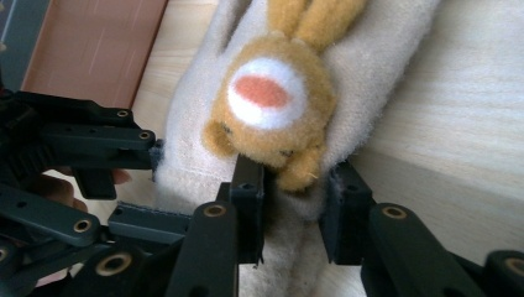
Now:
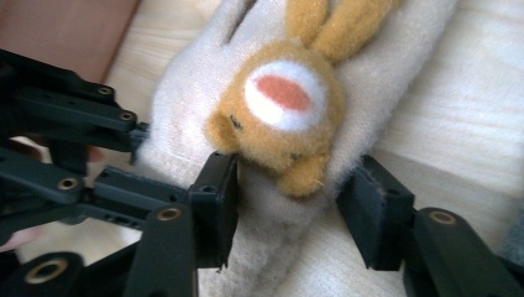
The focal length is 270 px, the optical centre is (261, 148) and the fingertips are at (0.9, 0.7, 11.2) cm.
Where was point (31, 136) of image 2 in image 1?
[59, 169]
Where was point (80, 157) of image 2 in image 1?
[108, 181]
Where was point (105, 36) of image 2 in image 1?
[130, 64]
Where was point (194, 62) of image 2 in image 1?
[196, 78]
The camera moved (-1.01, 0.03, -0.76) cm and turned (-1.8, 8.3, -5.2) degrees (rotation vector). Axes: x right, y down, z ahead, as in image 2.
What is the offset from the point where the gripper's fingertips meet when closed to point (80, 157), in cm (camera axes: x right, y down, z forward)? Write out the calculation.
In image 1: (108, 181)
Lens distortion: small
Corrected for the turn = (108, 181) rotated by (1.8, -8.3, 5.2) degrees = (50, 158)
Parallax in x = 50 − 80 = -30 px
Pixels from centre = 50 − 261 = -211 px
Depth = (focal length × move right − pixels from centre × move ahead) ÷ parallax = (270 × (-1.01) − (-211) × (-0.76)) ÷ (-30) = (-272.7 − 160.36) ÷ (-30) = -433.06 ÷ (-30) = 14.4 cm
Right of the camera = (x − centre x) × depth ÷ focal length = (80 − 261) × 14.4 ÷ 270 = -9.7 cm
Down from the camera = (y − centre y) × depth ÷ focal length = (157 − 148) × 14.4 ÷ 270 = 0.5 cm
Offset = (right, down, depth) − fingertips = (-9.7, 0.5, 14.4) − (0.9, 0.7, 11.2) = (-10.6, -0.2, 3.2) cm
Between the fingers? no
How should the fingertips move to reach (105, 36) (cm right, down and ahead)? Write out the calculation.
In image 1: (130, 64)
Lens distortion: small
Corrected for the turn = (130, 64) rotated by (1.8, -8.3, 5.2) degrees = (85, 32)
Parallax in x = 85 − 105 = -20 px
Pixels from centre = 85 − 261 = -176 px
Depth = (focal length × move right − pixels from centre × move ahead) ÷ parallax = (270 × (-1.01) − (-176) × (-0.76)) ÷ (-20) = (-272.7 − 133.76) ÷ (-20) = -406.46 ÷ (-20) = 20.3 cm
Right of the camera ≈ -11.8 cm
Down from the camera ≈ -8.6 cm
Offset = (right, down, depth) − fingertips = (-11.8, -8.6, 20.3) − (0.9, 0.7, 11.2) = (-12.7, -9.3, 9.1) cm
Between the fingers? no
